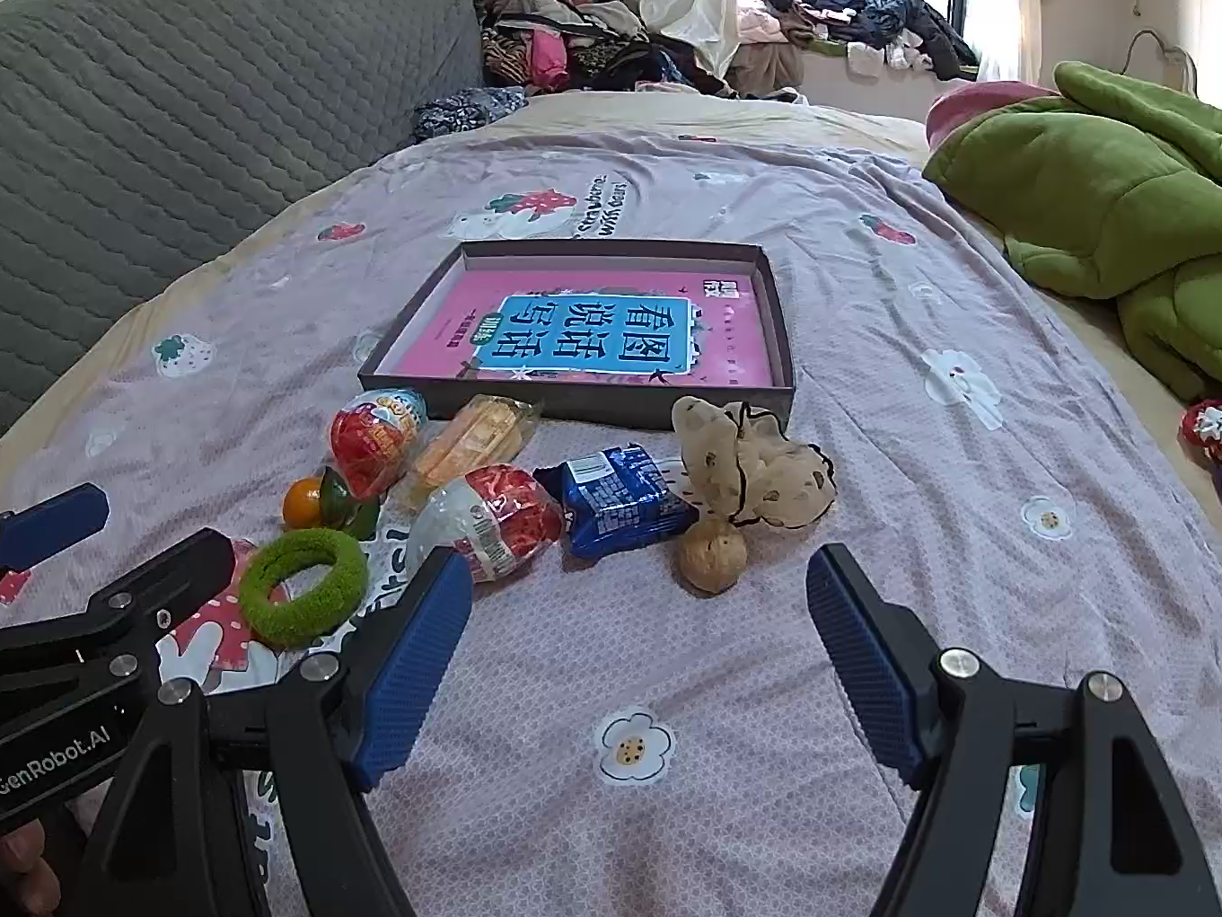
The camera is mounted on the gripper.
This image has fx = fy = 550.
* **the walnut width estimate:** 3.5 cm
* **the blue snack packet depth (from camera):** 26.3 cm
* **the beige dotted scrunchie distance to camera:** 24.2 cm
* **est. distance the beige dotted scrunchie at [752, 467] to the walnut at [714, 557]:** 4.5 cm
